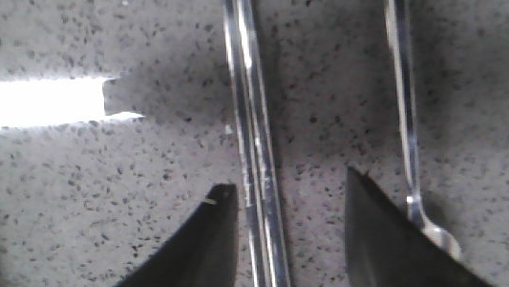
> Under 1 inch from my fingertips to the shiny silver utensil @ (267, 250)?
No
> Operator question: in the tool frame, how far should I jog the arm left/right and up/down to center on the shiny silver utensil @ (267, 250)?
0.010 m left, 0.047 m down
